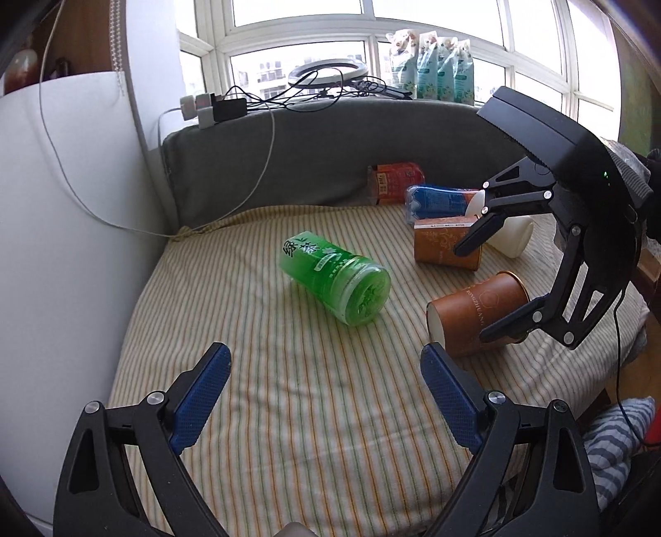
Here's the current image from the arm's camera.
Input: What's the range from the camera to pixel 436,431 (centimeters)? Just the number.
Output: 15.7
Input: How far does the camera sit from pixel 467,244 (centimeters)? Just the number.
Output: 19.5
Input: How far is pixel 436,96 from me, looking through this camera (centimeters)? Just the number.
Output: 52.0
